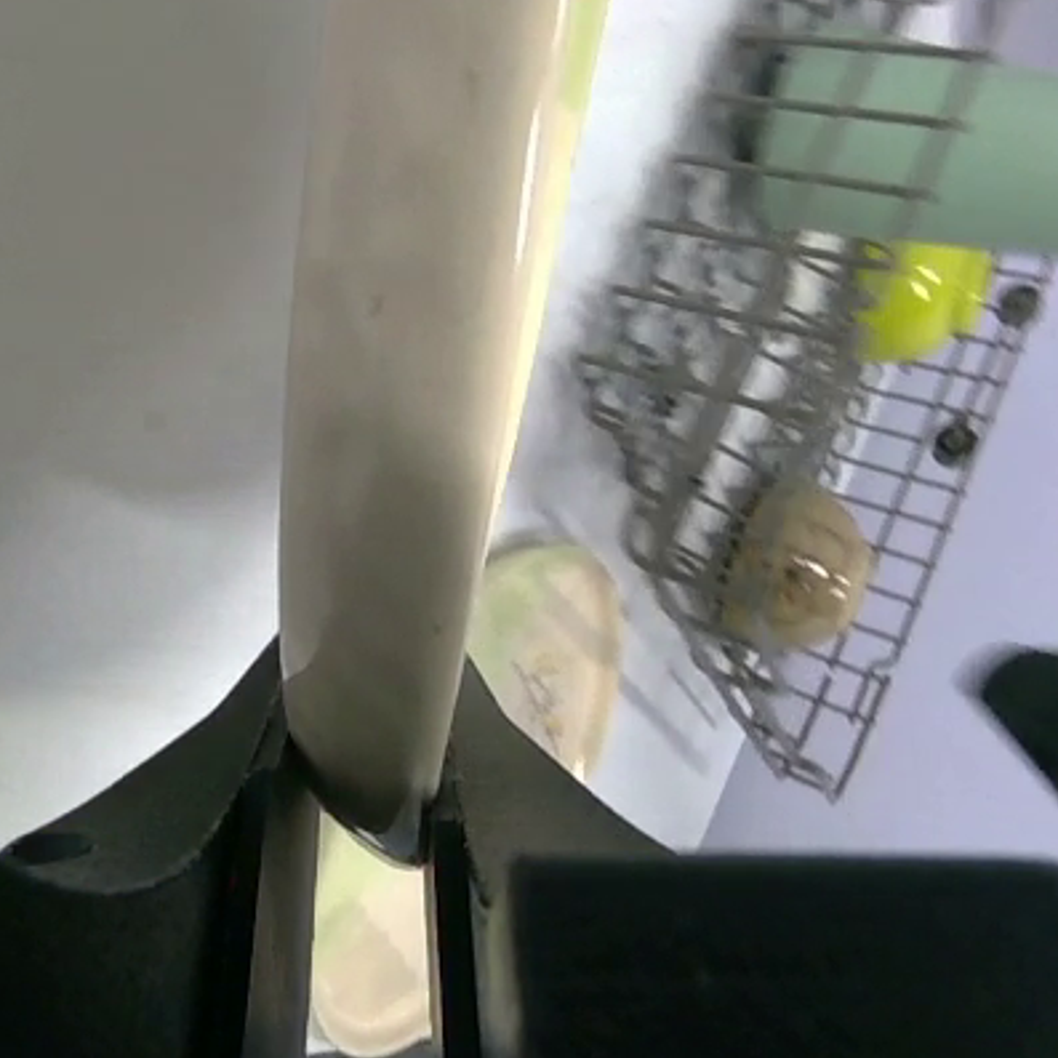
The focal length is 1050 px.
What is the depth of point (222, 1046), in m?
0.066
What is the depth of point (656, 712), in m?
0.601
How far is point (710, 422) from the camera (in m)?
0.508
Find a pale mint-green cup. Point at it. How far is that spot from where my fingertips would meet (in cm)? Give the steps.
Where the fingertips would meet: pixel (375, 646), depth ≈ 14.9 cm
Pale mint-green cup: pixel (1040, 169), depth ≈ 38.7 cm
Ahead = object depth - fingertip depth = 38.7 - 14.9 = 23.8 cm
Right of the fingertips ≈ 23.9 cm
Down from the fingertips ≈ -15.0 cm
Distance = √(ahead² + right² + down²) = √(23.8² + 23.9² + (-15.0)²) = 36.9 cm
